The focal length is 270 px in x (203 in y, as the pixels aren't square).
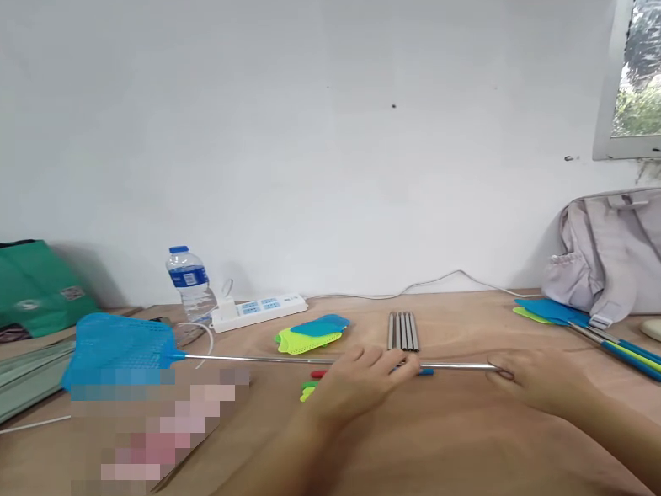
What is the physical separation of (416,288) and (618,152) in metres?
0.703

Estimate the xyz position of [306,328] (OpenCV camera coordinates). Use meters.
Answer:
(-0.045, 0.222, 0.579)

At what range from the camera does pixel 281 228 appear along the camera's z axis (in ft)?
2.347

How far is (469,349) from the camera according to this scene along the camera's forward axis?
407 millimetres

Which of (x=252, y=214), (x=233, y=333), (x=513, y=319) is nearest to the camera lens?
(x=513, y=319)

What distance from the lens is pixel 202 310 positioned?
28.69 inches

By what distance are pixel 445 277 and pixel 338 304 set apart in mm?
295

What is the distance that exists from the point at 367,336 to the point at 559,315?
400 mm

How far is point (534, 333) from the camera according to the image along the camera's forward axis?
42.0 cm

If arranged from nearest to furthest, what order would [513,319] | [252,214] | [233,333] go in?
[513,319]
[233,333]
[252,214]

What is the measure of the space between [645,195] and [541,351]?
604 millimetres

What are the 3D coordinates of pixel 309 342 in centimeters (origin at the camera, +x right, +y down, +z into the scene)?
(-3.6, 23.1, 51.4)

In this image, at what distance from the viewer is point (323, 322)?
594 millimetres

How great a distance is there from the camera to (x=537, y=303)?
50.3 cm

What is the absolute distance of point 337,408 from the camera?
0.260 meters

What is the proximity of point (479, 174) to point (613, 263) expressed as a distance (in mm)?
384

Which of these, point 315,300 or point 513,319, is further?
point 315,300

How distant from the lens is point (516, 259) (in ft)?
2.013

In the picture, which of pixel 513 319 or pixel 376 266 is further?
pixel 376 266

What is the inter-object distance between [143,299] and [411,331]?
81.4 cm

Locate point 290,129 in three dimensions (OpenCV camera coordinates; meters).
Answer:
(-0.079, -0.344, 0.650)

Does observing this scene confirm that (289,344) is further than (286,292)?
No

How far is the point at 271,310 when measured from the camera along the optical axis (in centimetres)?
68.2
